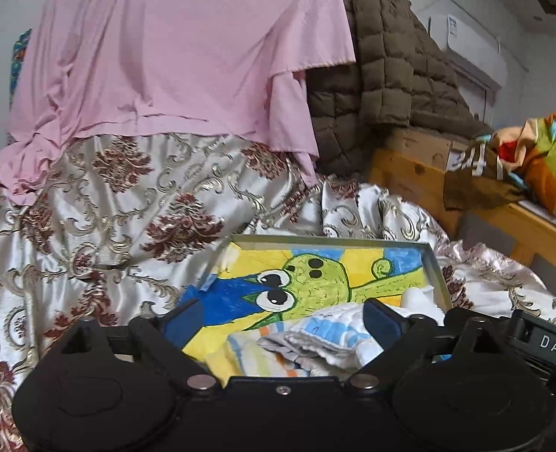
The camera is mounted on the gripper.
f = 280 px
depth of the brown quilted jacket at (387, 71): 0.572 m
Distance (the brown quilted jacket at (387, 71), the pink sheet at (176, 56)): 0.673 m
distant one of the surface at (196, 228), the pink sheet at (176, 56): the pink sheet at (176, 56)
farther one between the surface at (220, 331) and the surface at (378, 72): the surface at (378, 72)
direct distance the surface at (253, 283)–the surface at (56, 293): 0.334 m
